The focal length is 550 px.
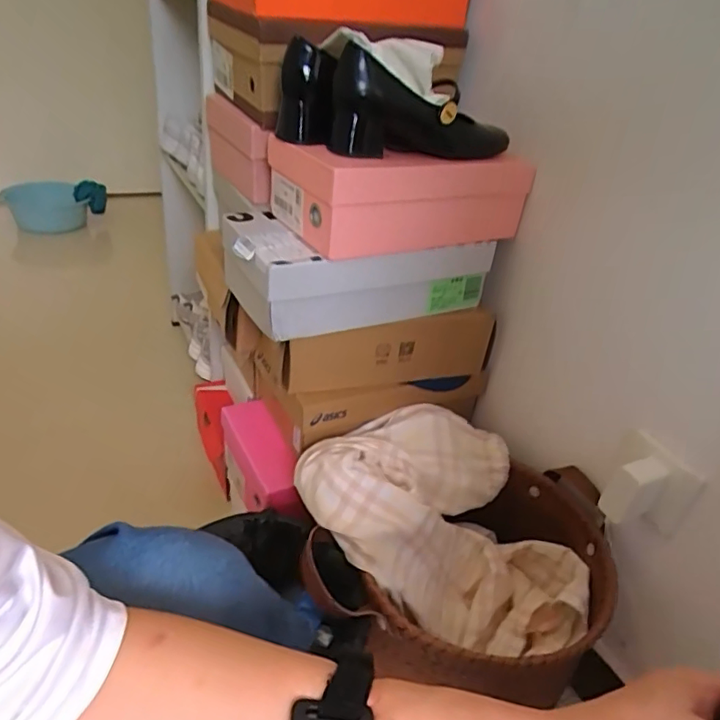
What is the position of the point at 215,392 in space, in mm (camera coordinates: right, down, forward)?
(-286, 64, 1080)

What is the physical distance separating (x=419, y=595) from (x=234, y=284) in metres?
0.43

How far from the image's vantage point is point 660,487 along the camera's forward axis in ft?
2.00

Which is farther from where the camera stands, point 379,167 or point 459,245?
point 459,245

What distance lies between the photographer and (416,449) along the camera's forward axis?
0.71 metres

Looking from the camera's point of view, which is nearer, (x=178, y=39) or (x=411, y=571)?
(x=411, y=571)

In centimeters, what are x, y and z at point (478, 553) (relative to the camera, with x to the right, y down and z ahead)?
(15.1, 24.8, 69.8)

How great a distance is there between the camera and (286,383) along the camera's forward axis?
2.355 ft

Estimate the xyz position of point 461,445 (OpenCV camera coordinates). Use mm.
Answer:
(140, 118, 754)

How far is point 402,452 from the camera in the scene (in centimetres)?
69.5

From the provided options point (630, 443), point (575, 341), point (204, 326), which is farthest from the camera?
point (204, 326)

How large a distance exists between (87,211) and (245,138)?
180.6 cm

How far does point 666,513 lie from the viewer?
2.058 ft

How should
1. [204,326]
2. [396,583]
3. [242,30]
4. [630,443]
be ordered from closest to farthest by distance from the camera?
1. [396,583]
2. [630,443]
3. [242,30]
4. [204,326]

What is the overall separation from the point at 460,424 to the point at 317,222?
0.35m

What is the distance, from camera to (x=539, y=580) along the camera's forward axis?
734 millimetres

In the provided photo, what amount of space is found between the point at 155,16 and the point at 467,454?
1.13m

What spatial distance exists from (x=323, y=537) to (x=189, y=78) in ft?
3.20

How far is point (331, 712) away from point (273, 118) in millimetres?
649

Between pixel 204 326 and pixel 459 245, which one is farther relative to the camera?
pixel 204 326

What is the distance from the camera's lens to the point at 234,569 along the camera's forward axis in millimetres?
358

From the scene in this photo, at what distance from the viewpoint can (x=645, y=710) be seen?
23.6 centimetres

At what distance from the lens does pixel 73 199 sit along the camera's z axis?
7.226 ft
